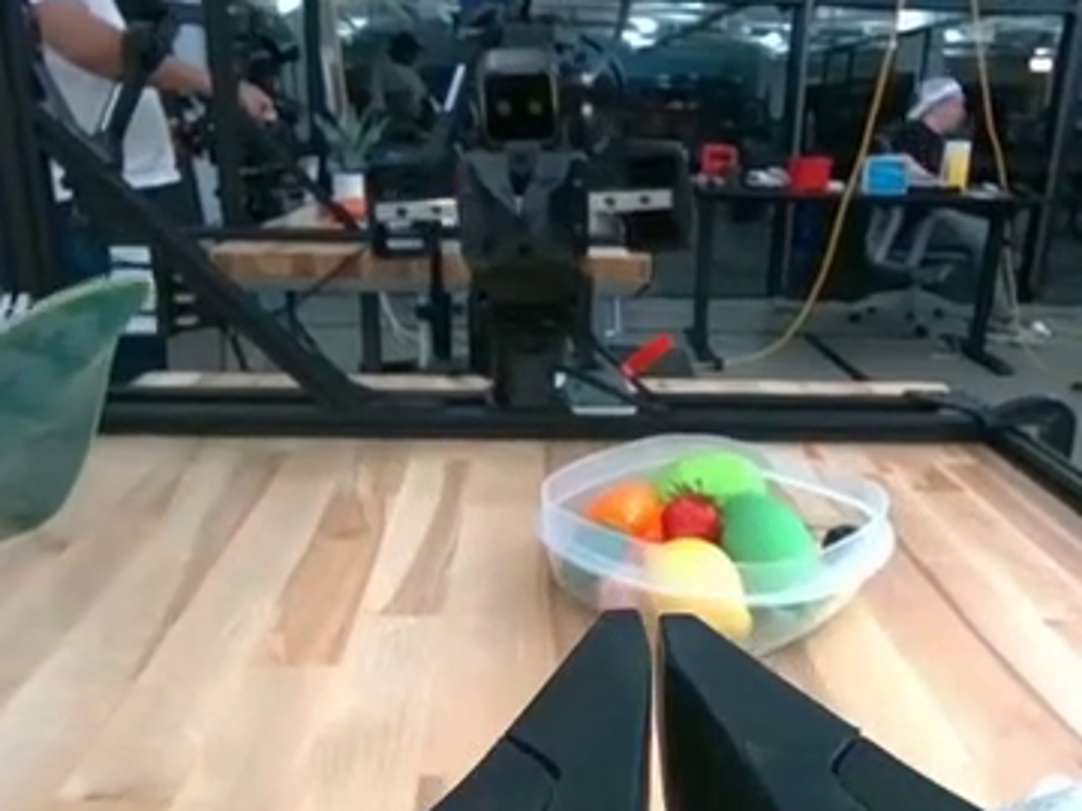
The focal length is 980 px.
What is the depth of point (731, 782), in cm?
7.8
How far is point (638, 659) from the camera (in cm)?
9.1
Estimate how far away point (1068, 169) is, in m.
4.43
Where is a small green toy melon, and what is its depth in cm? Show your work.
Pixel: (716, 476)
Endpoints: (656, 477), (764, 477)
Apparent size = 764 - 656 = 108 px
Actual size ≈ 6.0 cm
Depth = focal length × actual size / apparent size = 980 × 6.0 / 108 = 54.4 cm
